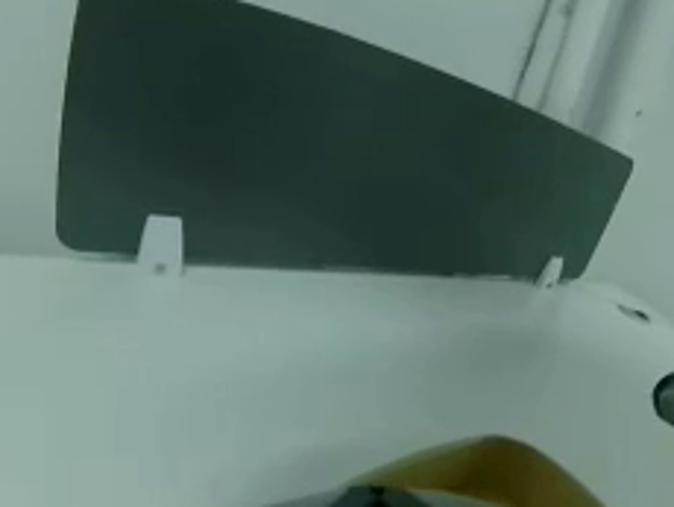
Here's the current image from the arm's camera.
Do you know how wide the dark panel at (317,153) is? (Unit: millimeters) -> Maybe 240mm.
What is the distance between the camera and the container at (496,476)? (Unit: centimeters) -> Approximately 25.7cm.
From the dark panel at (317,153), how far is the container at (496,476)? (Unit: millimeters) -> I'd say 321mm.
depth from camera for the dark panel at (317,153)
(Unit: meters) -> About 0.421m.
